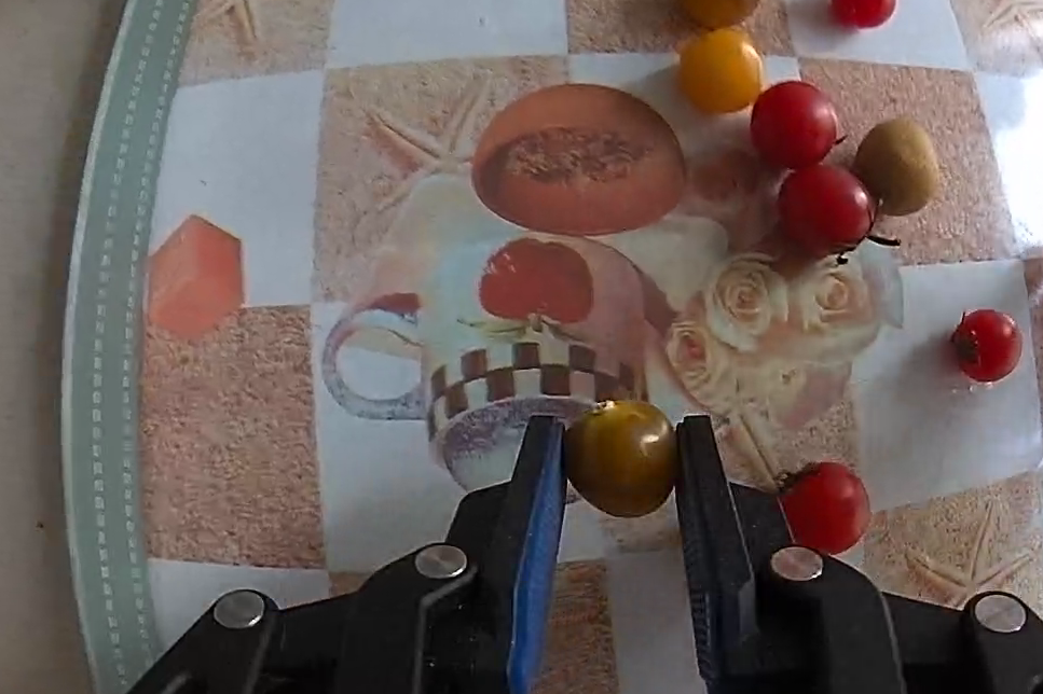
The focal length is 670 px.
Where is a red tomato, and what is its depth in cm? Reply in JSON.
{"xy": [797, 129], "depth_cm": 15.5}
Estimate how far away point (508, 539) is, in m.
0.081
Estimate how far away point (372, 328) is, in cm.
14.7
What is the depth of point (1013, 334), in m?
0.152
